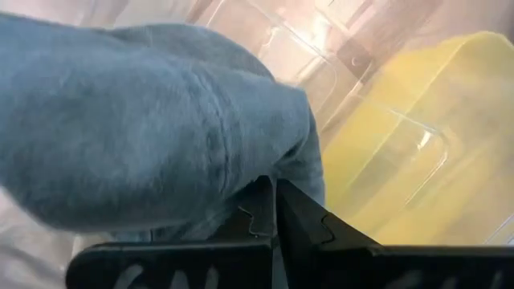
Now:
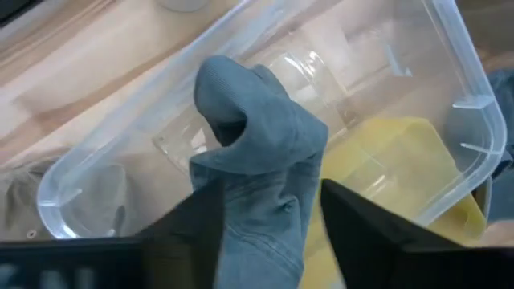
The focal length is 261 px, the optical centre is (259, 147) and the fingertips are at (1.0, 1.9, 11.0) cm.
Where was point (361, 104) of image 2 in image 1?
[372, 42]
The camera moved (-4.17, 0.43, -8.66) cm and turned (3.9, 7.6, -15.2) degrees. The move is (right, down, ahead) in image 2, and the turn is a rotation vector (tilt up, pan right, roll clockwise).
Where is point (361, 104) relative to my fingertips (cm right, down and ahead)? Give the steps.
Match in image 1: (372, 42)
Lens distortion: small
Without the rotation = (372, 42) rotated by (-3.9, -7.6, 15.2) degrees = (351, 93)
Parallax in y = 93 - 104 = -11 px
Pixels from centre = 93 - 147 = -54 px
Depth = (focal length * move down - pixels from centre * move ahead) / parallax = (261 * 0.43 - (-54) * (-8.66)) / (-11) = (112.23 - 467.64) / (-11) = -355.41 / (-11) = 32.3 cm
Right of the camera = (x - centre x) * depth / focal length = (361 - 259) * 32.3 / 261 = 12.6 cm
Down from the camera = (y - centre y) * depth / focal length = (104 - 147) * 32.3 / 261 = -5.3 cm
Offset = (right, down, depth) - fingertips = (12.6, -5.3, 32.3) - (1.0, 1.9, 11.0) = (11.6, -7.2, 21.3) cm
Would closing now pinch that exact spot? no
